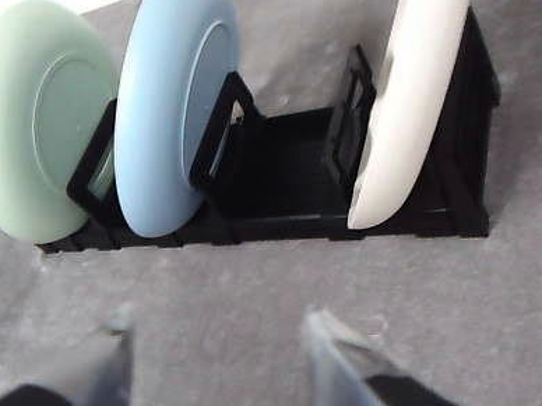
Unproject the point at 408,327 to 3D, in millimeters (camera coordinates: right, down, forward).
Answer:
(79, 72, 373)

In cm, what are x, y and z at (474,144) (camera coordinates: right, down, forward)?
(12.0, -3.5, 38.6)

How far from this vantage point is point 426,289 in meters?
0.382

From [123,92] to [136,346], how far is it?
20.5 centimetres

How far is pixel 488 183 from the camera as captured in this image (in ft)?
1.334

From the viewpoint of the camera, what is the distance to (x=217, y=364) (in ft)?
1.376

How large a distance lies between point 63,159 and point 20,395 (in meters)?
0.426

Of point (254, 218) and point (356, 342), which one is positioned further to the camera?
point (254, 218)

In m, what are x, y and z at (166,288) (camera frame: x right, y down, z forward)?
(-0.081, 0.066, 0.483)

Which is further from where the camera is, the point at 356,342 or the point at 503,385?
the point at 503,385

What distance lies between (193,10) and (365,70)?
0.130 meters

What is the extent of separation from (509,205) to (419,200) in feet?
0.170

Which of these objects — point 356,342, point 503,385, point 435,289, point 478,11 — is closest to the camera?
point 356,342

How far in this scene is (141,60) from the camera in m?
0.345

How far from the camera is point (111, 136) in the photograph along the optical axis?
1.757 ft

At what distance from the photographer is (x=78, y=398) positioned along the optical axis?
93 mm

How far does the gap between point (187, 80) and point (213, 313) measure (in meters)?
0.169

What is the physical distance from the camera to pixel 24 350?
20.36 inches

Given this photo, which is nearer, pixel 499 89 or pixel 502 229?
pixel 502 229

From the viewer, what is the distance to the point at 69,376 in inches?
3.74

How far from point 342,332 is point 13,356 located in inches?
18.68

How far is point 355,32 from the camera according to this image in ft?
1.842

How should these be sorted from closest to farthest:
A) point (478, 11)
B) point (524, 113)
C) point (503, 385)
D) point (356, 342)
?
point (356, 342) → point (503, 385) → point (524, 113) → point (478, 11)
